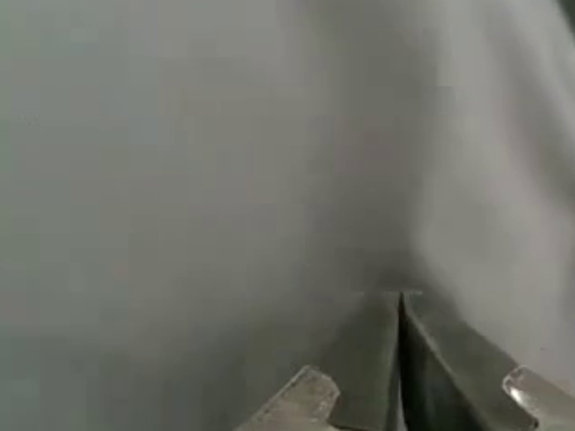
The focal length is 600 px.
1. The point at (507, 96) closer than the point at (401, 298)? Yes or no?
no
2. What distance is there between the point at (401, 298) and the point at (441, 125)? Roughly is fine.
2 inches
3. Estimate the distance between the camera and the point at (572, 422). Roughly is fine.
2 inches
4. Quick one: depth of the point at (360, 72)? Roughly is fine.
5 inches
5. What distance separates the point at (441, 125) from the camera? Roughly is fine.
5 inches
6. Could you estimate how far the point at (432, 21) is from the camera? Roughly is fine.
5 inches
